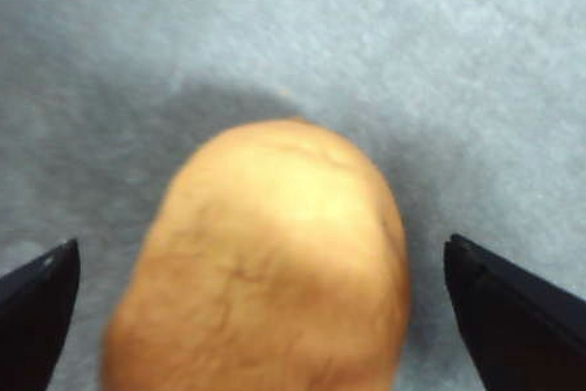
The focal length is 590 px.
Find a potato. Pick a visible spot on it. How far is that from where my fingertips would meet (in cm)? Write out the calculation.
Where the fingertips would meet: pixel (263, 257), depth ≈ 13.3 cm
Potato: pixel (267, 295), depth ≈ 11.2 cm
Forward = object depth - fingertip depth = 11.2 - 13.3 = -2.1 cm
Right of the fingertips ≈ 0.1 cm
Down from the fingertips ≈ 0.3 cm
Straight-line distance = √(forward² + right² + down²) = √((-2.1)² + 0.1² + 0.3²) = 2.1 cm
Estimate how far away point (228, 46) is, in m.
0.179
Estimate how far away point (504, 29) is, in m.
0.171
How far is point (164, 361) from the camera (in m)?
0.110
